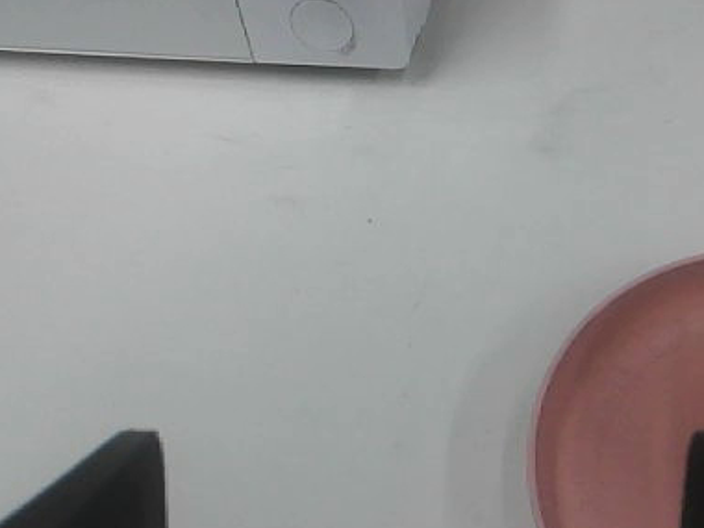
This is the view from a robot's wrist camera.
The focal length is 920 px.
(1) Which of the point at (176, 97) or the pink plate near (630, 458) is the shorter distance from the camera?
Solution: The pink plate near (630, 458) is nearer the lens.
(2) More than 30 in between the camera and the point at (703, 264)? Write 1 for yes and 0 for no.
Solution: 0
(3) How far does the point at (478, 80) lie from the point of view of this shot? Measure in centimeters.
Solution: Looks like 53.3 cm.
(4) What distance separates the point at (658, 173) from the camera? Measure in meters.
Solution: Around 0.467 m.
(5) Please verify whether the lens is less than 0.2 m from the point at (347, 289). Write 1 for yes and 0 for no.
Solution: 0
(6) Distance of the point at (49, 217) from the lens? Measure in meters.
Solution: It's 0.511 m away.
